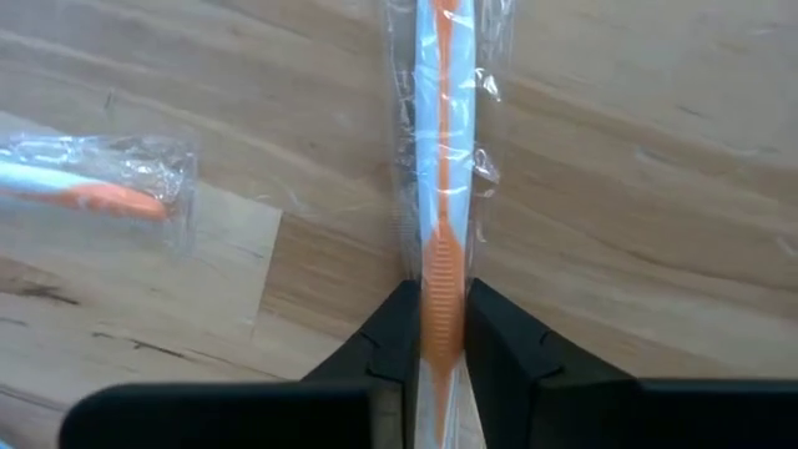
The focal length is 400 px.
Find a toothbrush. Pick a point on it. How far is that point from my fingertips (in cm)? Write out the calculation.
Where the fingertips would meet: pixel (446, 292), depth ≈ 10.9 cm
Toothbrush: pixel (455, 122), depth ≈ 9.1 cm
Forward = object depth - fingertip depth = 9.1 - 10.9 = -1.8 cm
Right of the fingertips ≈ 0.0 cm
Down from the fingertips ≈ -4.1 cm
Straight-line distance = sqrt(forward^2 + right^2 + down^2) = sqrt((-1.8)^2 + 0.0^2 + (-4.1)^2) = 4.5 cm
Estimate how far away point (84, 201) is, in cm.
10.9
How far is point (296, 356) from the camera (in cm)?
11.4
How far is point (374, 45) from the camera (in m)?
0.092
